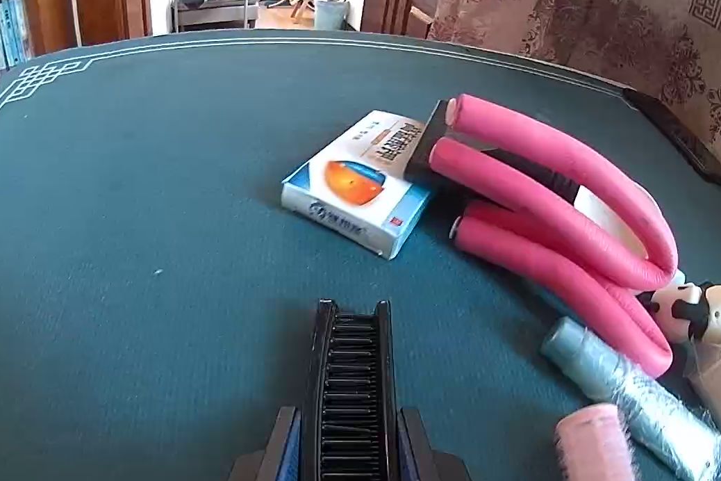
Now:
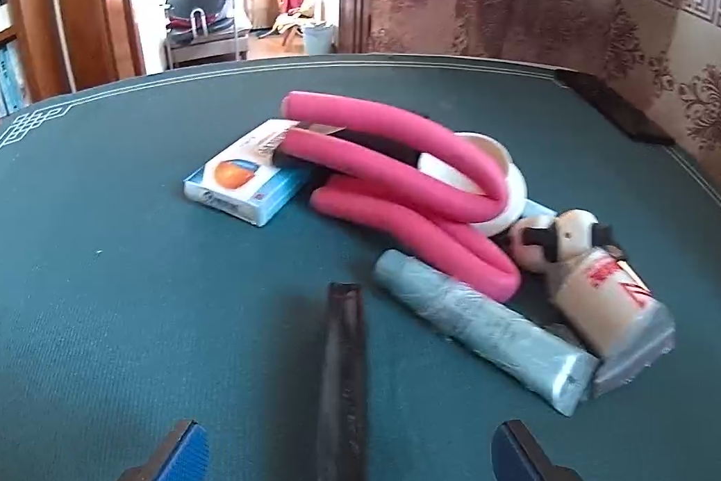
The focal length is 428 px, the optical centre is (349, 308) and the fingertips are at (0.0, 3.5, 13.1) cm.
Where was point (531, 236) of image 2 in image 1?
[681, 309]
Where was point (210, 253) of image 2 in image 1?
[326, 286]
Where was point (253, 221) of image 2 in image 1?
[380, 251]
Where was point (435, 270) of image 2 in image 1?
[607, 345]
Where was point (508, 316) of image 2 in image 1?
[670, 402]
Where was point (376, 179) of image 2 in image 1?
[550, 226]
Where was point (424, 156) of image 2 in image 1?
[580, 196]
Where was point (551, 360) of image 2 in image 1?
[700, 448]
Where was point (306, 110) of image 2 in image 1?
[475, 121]
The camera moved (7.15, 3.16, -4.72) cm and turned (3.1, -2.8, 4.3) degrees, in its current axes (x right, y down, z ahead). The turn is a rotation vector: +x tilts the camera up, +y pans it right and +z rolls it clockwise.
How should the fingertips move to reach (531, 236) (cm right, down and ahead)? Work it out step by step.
In image 1: (681, 309)
Lens distortion: too large to triangulate
Estimated depth ≈ 18.9 cm
Right of the camera ≈ 8.7 cm
Down from the camera ≈ -3.4 cm
Offset = (right, down, depth) - fingertips = (8.7, -3.4, 18.9) - (0.0, 3.5, 13.1) = (8.7, -6.9, 5.8) cm
Between the fingers? no
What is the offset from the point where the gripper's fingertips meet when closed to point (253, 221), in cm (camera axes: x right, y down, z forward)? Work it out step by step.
In image 1: (380, 251)
Lens distortion: small
Corrected for the turn = (380, 251) rotated by (-3.1, 2.8, -4.3) degrees = (397, 271)
Shift in x = 397 - 253 = 144 px
Pixels from centre = 397 - 349 = 48 px
Depth = (focal length · move right - pixels from centre · move ahead) / shift = (428 · 7.15 - 48 · (-4.72)) / 144 = (3060.2 - (-226.56)) / 144 = 3286.76 / 144 = 22.8 cm
Right of the camera ≈ -5.3 cm
Down from the camera ≈ -4.8 cm
Offset = (right, down, depth) - fingertips = (-5.3, -4.8, 22.8) - (0.0, 3.5, 13.1) = (-5.3, -8.3, 9.7) cm
Between the fingers? no
